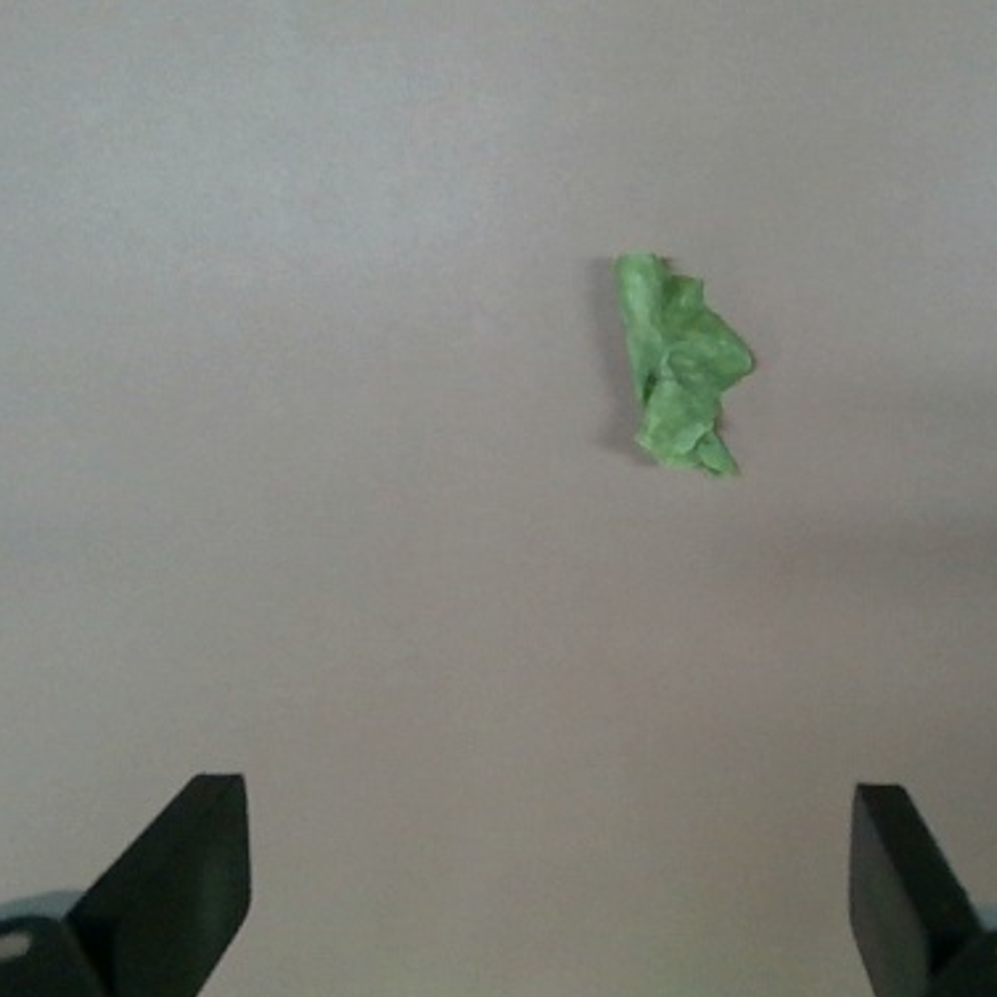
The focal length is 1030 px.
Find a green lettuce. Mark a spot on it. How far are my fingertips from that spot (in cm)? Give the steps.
Where the fingertips would meet: pixel (552, 835), depth ≈ 16.4 cm
Green lettuce: pixel (688, 355), depth ≈ 60.6 cm
Ahead = object depth − fingertip depth = 60.6 − 16.4 = 44.2 cm
Right of the fingertips ≈ 5.3 cm
Down from the fingertips ≈ -11.7 cm
Distance = √(ahead² + right² + down²) = √(44.2² + 5.3² + (-11.7)²) = 46.0 cm
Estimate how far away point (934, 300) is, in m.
0.611
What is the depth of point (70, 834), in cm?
68.8
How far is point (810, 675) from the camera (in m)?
0.655
